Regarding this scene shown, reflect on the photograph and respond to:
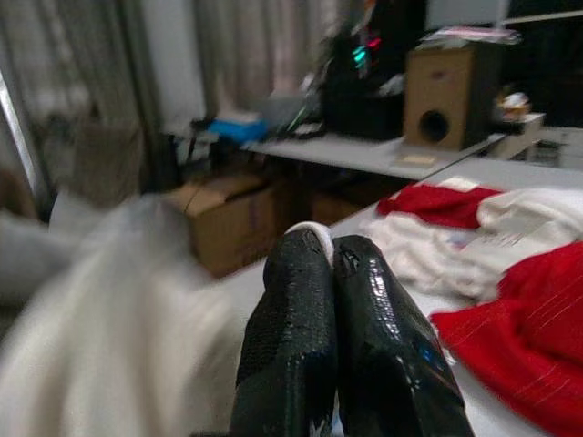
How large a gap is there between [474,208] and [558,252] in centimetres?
30.9

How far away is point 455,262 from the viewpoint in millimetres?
574

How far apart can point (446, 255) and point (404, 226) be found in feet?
0.431

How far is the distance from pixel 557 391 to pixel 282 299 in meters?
0.397

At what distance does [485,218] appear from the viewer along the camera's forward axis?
0.677 m

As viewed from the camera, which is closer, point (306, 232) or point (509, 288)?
point (306, 232)

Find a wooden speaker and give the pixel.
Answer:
(445, 100)

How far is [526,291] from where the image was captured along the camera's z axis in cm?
42.7

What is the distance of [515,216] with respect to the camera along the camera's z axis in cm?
60.6

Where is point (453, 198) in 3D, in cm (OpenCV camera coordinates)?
(33.0, -4.2, 76.6)

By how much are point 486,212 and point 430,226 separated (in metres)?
0.104

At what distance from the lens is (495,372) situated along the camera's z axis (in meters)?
0.379

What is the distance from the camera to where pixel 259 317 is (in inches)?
2.57

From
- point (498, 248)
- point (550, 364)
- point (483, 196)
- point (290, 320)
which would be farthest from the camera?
point (483, 196)

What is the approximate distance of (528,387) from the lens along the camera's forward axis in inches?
13.95

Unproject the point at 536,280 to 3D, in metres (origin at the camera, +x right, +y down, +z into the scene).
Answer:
(0.280, 0.072, 0.424)

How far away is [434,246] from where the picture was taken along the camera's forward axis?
0.629m

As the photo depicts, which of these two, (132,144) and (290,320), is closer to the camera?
(290,320)
